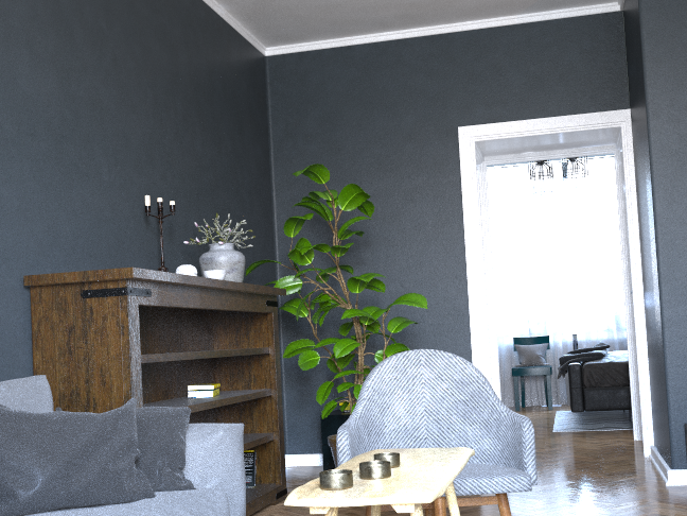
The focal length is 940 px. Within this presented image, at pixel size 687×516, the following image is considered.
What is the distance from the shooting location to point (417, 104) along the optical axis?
6590 mm

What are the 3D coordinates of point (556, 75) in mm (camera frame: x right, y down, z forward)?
(1434, -1224, 6379)

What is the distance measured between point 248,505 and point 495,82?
342 cm

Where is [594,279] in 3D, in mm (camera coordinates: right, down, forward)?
(2830, 247, 10586)

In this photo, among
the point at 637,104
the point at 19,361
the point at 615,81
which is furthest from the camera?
the point at 615,81

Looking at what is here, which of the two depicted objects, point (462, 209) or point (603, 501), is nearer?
point (603, 501)

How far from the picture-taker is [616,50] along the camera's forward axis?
6.30 m

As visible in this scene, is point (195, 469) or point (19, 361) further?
point (19, 361)

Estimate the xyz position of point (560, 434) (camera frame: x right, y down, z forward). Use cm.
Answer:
(177, 144, 761)

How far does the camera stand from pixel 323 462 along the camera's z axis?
19.7 feet

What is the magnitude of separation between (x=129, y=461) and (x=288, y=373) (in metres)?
3.92

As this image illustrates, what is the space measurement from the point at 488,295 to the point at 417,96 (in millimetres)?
1684

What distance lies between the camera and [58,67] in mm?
4003

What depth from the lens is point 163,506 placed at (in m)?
2.73

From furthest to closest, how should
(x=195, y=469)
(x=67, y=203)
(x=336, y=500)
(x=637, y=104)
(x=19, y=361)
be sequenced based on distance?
1. (x=637, y=104)
2. (x=67, y=203)
3. (x=19, y=361)
4. (x=195, y=469)
5. (x=336, y=500)

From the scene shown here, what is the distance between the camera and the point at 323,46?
6771 mm

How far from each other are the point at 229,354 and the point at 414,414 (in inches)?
59.9

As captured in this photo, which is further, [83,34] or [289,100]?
[289,100]

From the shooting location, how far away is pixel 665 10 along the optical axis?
202 inches

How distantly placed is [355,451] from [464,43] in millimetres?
4123

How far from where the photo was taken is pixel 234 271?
193 inches

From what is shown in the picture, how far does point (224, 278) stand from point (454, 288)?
88.0 inches

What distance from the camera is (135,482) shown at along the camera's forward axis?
2784 millimetres
